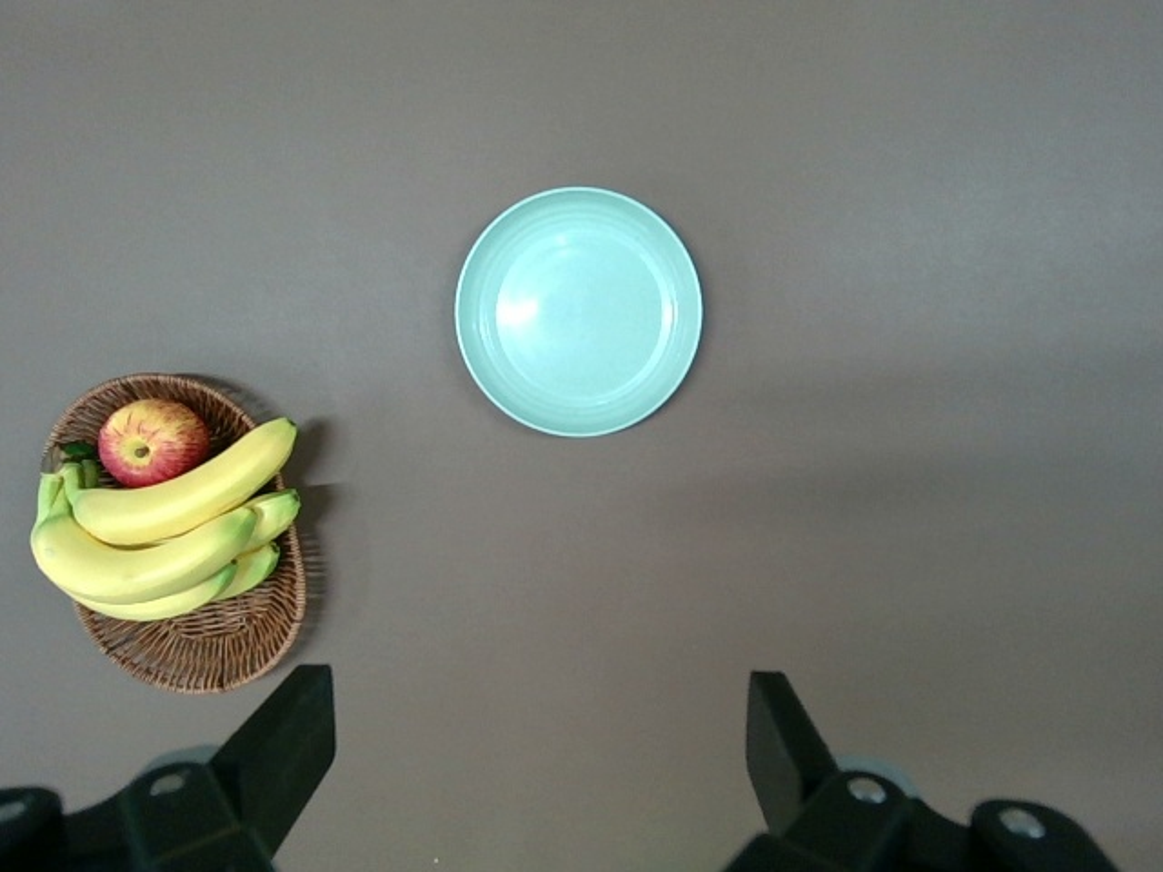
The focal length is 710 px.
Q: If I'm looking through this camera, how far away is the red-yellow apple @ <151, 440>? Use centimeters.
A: about 53.9 cm
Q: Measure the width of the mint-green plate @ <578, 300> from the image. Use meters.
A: about 0.198 m
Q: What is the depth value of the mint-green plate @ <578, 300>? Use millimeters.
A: about 584 mm
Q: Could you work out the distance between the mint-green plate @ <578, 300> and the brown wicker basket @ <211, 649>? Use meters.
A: about 0.446 m
